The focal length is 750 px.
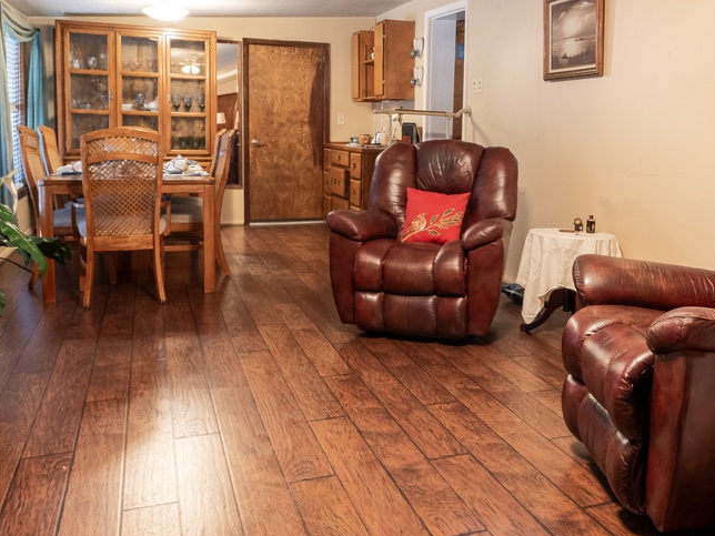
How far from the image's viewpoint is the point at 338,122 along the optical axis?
8.08 meters

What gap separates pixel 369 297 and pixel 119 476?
1638mm

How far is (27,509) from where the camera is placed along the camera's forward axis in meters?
2.35

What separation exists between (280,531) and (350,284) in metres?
1.87

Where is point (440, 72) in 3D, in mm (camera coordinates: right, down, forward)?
(771, -1763, 6546)

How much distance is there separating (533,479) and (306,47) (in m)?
6.41

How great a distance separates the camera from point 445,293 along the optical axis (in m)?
3.72

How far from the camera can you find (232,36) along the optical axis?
7909mm

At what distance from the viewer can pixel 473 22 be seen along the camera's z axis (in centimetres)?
554

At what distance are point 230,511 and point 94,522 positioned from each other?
36 cm

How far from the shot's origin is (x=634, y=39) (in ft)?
11.7

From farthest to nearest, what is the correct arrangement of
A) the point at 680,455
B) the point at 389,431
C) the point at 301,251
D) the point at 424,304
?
the point at 301,251 > the point at 424,304 > the point at 389,431 > the point at 680,455

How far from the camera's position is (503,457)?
2528 millimetres

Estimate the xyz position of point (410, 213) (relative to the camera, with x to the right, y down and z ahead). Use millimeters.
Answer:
(322, -316, 4207)

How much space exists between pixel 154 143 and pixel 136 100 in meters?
3.10

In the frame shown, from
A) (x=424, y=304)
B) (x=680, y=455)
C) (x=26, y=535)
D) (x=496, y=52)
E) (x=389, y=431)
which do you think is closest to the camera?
(x=680, y=455)

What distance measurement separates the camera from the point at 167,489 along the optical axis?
95.4 inches

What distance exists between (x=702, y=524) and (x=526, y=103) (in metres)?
3.40

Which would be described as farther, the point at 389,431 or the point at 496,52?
the point at 496,52

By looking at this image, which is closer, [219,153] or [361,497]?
[361,497]

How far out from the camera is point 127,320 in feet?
14.5

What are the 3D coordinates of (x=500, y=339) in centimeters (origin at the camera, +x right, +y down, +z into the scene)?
(77, 37, 392)

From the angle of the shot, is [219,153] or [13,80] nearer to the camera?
[219,153]
